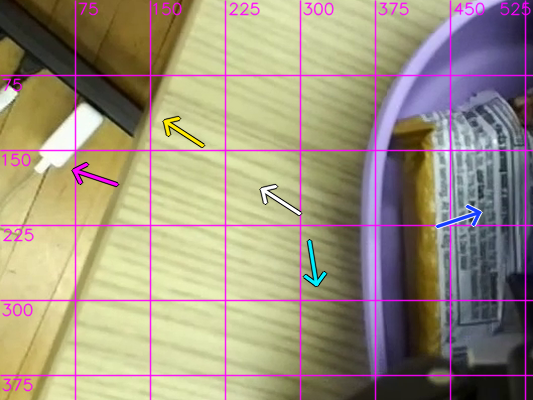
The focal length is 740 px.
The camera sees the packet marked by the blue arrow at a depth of 19.9 cm.
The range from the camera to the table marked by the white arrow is 21.5 cm.
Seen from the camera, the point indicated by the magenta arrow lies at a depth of 91.3 cm.
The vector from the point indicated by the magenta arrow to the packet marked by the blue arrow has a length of 76.6 cm.
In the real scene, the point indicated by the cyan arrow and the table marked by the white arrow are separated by 3.3 cm, point to point.
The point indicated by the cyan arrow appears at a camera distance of 22.1 cm.
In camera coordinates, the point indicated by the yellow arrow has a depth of 20.8 cm.
